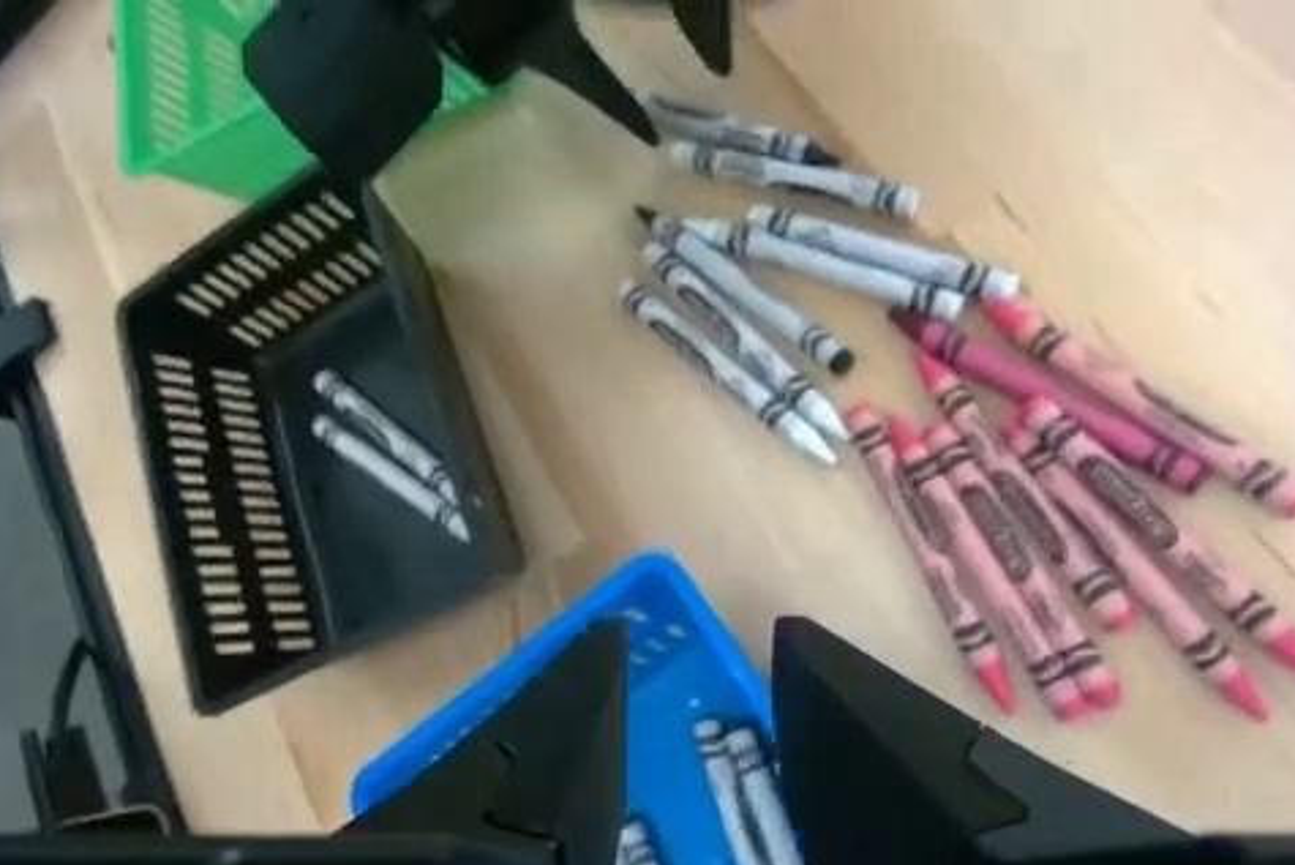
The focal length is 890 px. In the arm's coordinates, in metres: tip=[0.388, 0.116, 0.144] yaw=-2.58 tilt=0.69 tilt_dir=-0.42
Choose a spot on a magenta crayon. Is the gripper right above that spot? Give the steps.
Magenta crayon: at (922, 541)
Where the gripper would land: (888, 667)
Gap right in the image ~ 0.011 m
Gap up in the image ~ 0.033 m
Image right, in the arm's axes = (cos(yaw), sin(yaw)) = (cos(-2.58), sin(-2.58)) = (-0.846, -0.533)
Image up, in the arm's axes = (-sin(yaw), cos(yaw)) = (0.533, -0.846)
Move = gap right * image right + gap up * image up = 0.011 * (-0.846, -0.533) + 0.033 * (0.533, -0.846) = (0.008, -0.034) m
Target = tip + move = (0.388, 0.116) + (0.008, -0.034) = (0.396, 0.082) m
Distance to move = sqrt(0.008**2 + (-0.034)**2) = 0.035 m
Lined up (within 0.02 m)? 0.035 >= 0.02, so no
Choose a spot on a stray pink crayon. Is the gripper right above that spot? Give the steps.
Stray pink crayon: at (1031, 331)
Where the gripper would land: (888, 667)
Gap right in the image ~ 0.043 m
Gap up in the image ~ 0.089 m
Image right, in the arm's axes = (cos(yaw), sin(yaw)) = (cos(-2.58), sin(-2.58)) = (-0.846, -0.533)
Image up, in the arm's axes = (-sin(yaw), cos(yaw)) = (0.533, -0.846)
Move = gap right * image right + gap up * image up = 0.043 * (-0.846, -0.533) + 0.089 * (0.533, -0.846) = (0.011, -0.098) m
Target = tip + move = (0.388, 0.116) + (0.011, -0.098) = (0.399, 0.018) m
Distance to move = sqrt(0.011**2 + (-0.098)**2) = 0.099 m
Lined up (within 0.02 m)? 0.099 >= 0.02, so no
